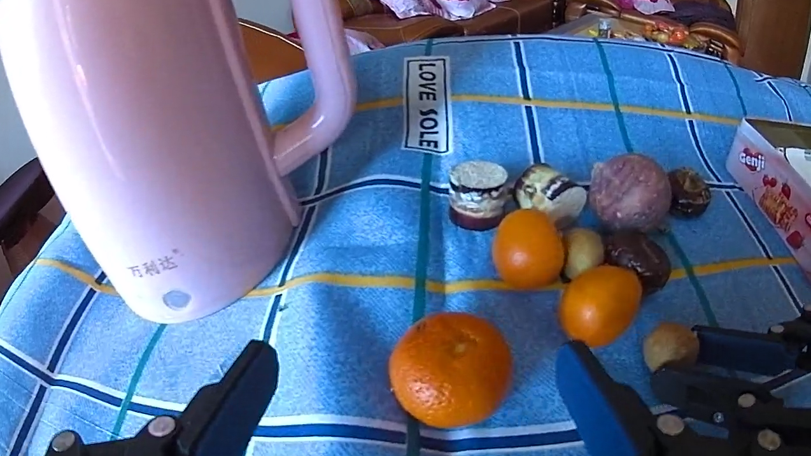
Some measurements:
If the wrist camera were aimed at the large orange at (x=451, y=368), which way should it pan to aim at the brown fruit at (x=670, y=346), left or right? Answer: right
Taking error as where the robot ended minus where it should be, in image x increasing rightward: if it should be at the brown fruit at (x=670, y=346) but ended at the large orange at (x=451, y=368), is the error negative or positive? Answer: negative
Imagine arms parked at each side of the frame. Which arm, left or right, would need to stretch less to reach the tall pink kettle at (x=160, y=104)? Answer: left
Which of the brown fruit at (x=670, y=346) or the tall pink kettle at (x=160, y=104) sits with a smaller gap to the image's lower border? Answer: the brown fruit
In a coordinate system for this image where y increases upward, would the tall pink kettle at (x=160, y=104) get a higher y value than the large orange at (x=451, y=368)? Answer: yes
To centre the tall pink kettle at (x=160, y=104), which direction would be counterproductive to pan, left or right? Answer: right
